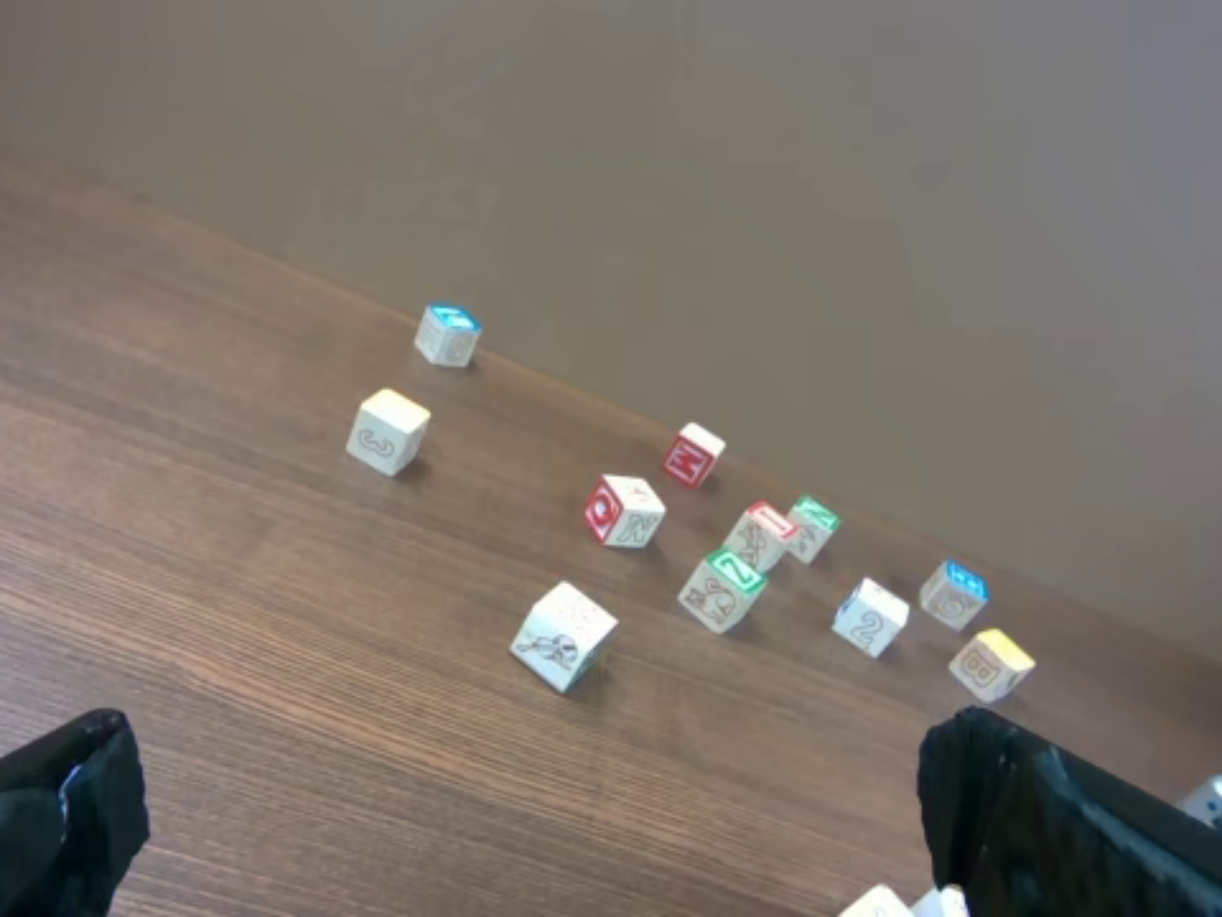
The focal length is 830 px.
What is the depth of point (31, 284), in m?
0.445
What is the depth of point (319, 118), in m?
0.558
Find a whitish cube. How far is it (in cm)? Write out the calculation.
Position in the image: (869, 620)
Opposite edges: (854, 643), (889, 590)
Size in the image = √((889 - 854)² + (643 - 590)²) = 64 px
Actual size ≈ 3.8 cm
Depth = focal length · actual size / size in the image = 830 · 3.8 / 64 = 49.3 cm
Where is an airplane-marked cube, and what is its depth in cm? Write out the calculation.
Position in the image: (563, 635)
Opposite edges: (534, 672), (589, 602)
Size in the image = √((589 - 534)² + (672 - 602)²) = 89 px
Actual size ≈ 3.9 cm
Depth = focal length · actual size / size in the image = 830 · 3.9 / 89 = 36.4 cm
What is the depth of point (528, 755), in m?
0.321
